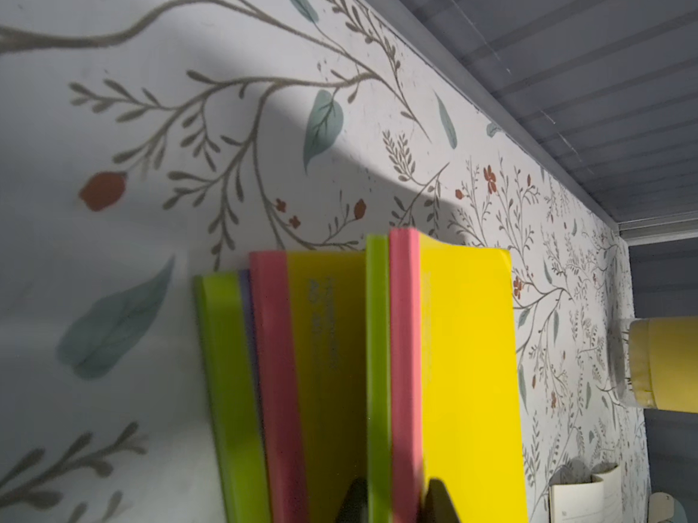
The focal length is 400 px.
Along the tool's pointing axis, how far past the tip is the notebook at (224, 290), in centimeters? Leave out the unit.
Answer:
3.0
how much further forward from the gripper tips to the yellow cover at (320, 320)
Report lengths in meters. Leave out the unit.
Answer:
0.035
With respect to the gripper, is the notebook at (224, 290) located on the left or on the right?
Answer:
left
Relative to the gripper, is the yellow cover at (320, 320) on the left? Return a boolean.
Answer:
True
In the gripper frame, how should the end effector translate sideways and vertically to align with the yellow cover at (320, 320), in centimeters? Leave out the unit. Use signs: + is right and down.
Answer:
(-2.2, -2.5)
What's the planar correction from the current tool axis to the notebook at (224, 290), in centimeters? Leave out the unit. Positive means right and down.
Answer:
(-4.5, -3.7)
